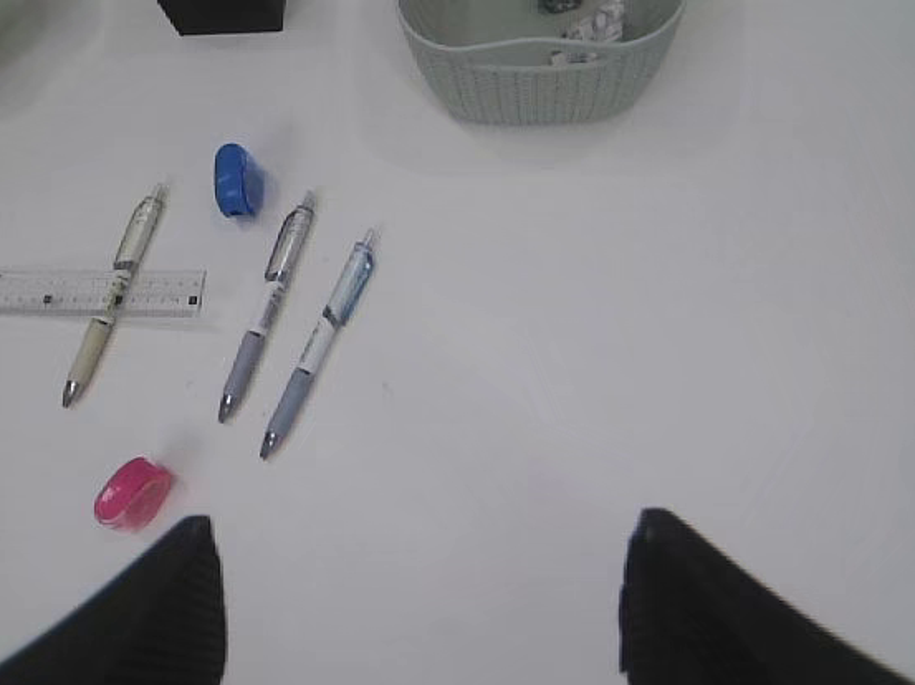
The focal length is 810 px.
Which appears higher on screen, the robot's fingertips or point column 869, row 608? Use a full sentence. The robot's fingertips are higher in the photo.
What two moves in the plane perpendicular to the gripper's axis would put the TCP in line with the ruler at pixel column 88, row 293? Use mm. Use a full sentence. The alignment correction needed for the ruler at pixel column 88, row 293 in the gripper frame is 196 millimetres to the left and 95 millimetres down.
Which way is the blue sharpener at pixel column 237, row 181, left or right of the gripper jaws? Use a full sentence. To reach the blue sharpener at pixel column 237, row 181, the hand has to go left.
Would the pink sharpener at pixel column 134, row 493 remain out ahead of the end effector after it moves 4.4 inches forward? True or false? True
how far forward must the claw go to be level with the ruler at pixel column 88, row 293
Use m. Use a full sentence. Ignoring sideways offset, the ruler at pixel column 88, row 293 is ahead of the fingertips along the gripper's pointing direction by 0.381 metres.
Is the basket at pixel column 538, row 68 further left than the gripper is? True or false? False
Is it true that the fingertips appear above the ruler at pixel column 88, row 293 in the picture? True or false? False.
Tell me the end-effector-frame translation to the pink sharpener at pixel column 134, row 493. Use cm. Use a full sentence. In the gripper's own frame, the offset from the fingertips to the pink sharpener at pixel column 134, row 493 is 14.9 centimetres to the left, 17.3 centimetres down and 27.8 centimetres forward.
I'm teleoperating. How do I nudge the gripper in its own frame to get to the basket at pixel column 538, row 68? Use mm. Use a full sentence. The hand-frame displacement from the fingertips to the basket at pixel column 538, row 68 is 69 millimetres to the right, 38 millimetres up and 343 millimetres forward.
